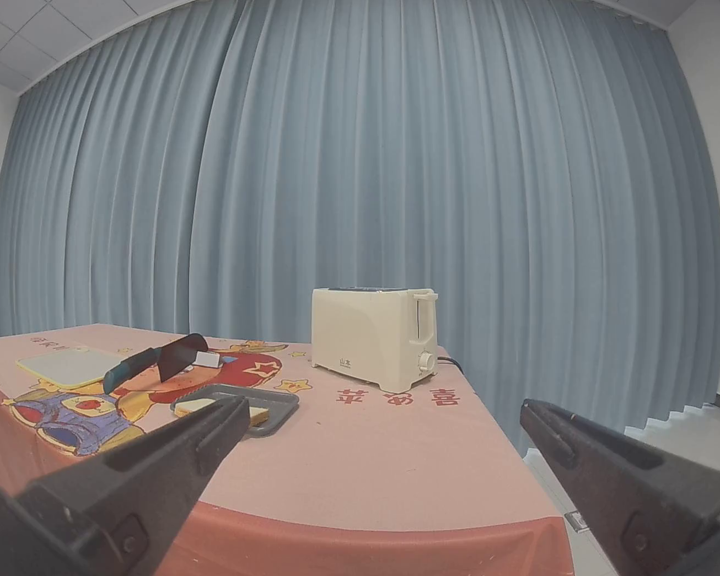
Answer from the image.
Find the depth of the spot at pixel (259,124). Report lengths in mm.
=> about 1291 mm
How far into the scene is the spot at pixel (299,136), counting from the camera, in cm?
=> about 126.2 cm
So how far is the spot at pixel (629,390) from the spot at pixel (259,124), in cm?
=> about 245.4 cm
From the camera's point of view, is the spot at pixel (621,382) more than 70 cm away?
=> yes
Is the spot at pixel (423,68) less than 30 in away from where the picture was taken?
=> no
